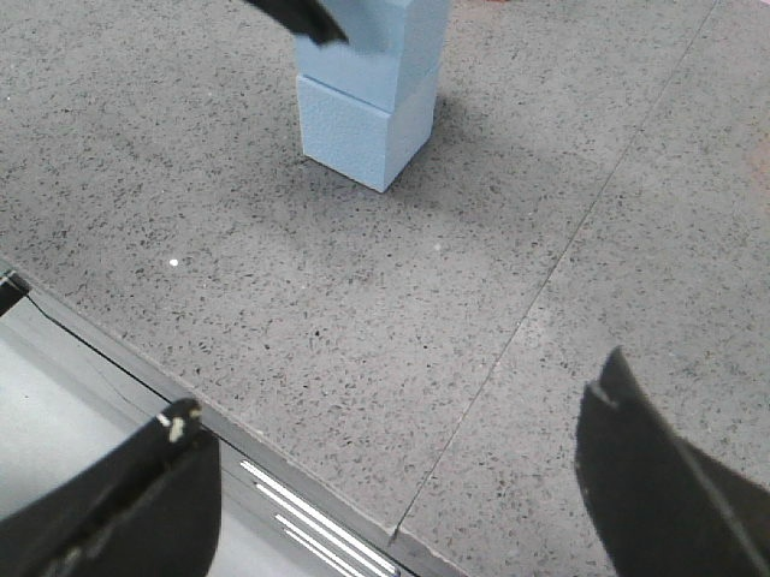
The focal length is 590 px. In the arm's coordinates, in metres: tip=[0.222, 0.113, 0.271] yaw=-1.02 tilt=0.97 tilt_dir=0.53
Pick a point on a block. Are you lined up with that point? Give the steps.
Block: pixel (362, 141)
Spot straight below the gripper: (386, 573)
Gap right in the picture ≈ -0.010 m
Gap up in the picture ≈ 0.211 m
Picture right, in the arm's axes = (cos(yaw), sin(yaw)) = (cos(-1.02), sin(-1.02)) = (0.523, -0.852)
Picture up, in the arm's axes = (-sin(yaw), cos(yaw)) = (0.852, 0.523)
Move = gap right × picture right + gap up × picture up = -0.010 × (0.523, -0.852) + 0.211 × (0.852, 0.523) = (0.175, 0.119) m
Goal = tip + move = (0.222, 0.113) + (0.175, 0.119) = (0.397, 0.232) m
Length of the move = √(0.175² + 0.119²) = 0.212 m
Lined up (within 0.02 m)? 0.212 ≥ 0.02, so no
